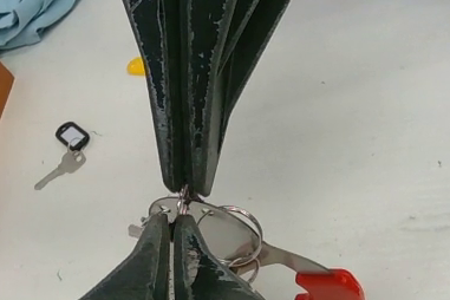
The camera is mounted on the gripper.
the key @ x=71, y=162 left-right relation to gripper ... Left
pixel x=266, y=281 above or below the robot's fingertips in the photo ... Below
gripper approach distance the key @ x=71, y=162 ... 182 millimetres
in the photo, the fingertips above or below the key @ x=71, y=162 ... Below
